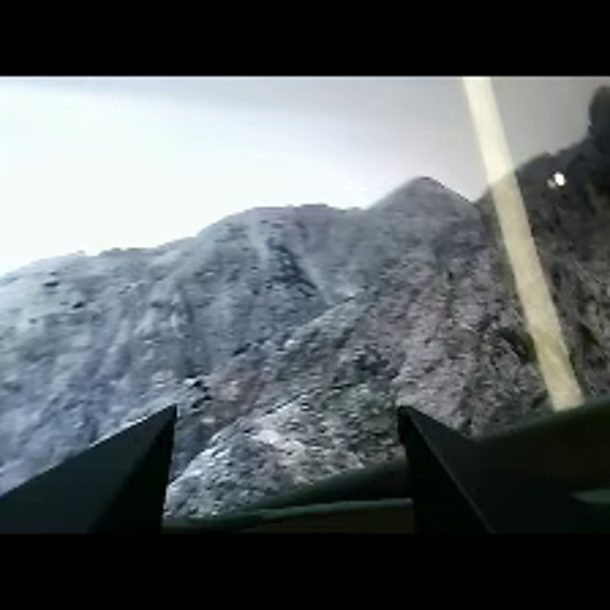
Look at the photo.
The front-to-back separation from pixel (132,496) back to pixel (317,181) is 35.0cm.
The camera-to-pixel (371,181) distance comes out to 47.7cm.
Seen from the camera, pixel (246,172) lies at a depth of 45.5cm.
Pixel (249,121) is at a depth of 46.9cm.
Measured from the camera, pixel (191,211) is 43.6cm away.
